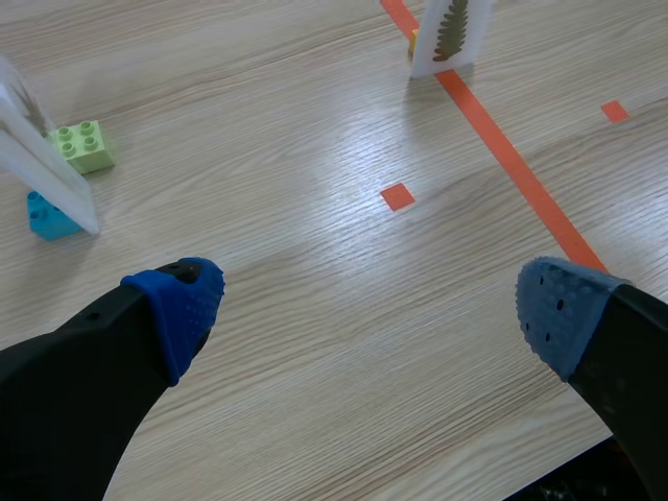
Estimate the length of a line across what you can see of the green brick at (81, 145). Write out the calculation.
Physical span ≈ 3.6 cm
Opposite edges: (74, 126), (90, 171)
Span in the image = √((90 - 74)² + (171 - 126)²) = 48 px
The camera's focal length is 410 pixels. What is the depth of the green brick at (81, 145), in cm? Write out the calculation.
Distance from the camera = focal length · physical span / span in the image = 410 · 3.6 / 48 = 30.8 cm
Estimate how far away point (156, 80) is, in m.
0.357
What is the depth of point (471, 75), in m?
0.367
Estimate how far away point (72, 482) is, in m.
0.070
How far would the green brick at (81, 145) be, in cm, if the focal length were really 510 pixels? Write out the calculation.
Distance from the camera = focal length · physical span / span in the image = 510 · 3.6 / 48 = 38.2 cm
